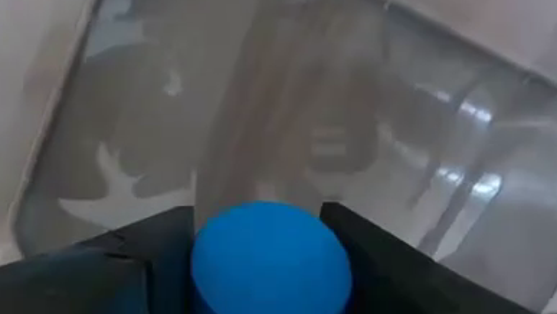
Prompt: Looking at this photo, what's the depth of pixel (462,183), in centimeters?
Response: around 16.2 cm

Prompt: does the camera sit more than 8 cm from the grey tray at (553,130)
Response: yes

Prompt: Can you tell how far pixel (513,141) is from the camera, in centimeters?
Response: around 16.2 cm

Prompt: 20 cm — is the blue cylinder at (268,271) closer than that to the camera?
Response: yes

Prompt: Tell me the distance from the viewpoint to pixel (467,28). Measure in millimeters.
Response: around 147 mm

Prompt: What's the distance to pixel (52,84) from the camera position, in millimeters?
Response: around 125 mm

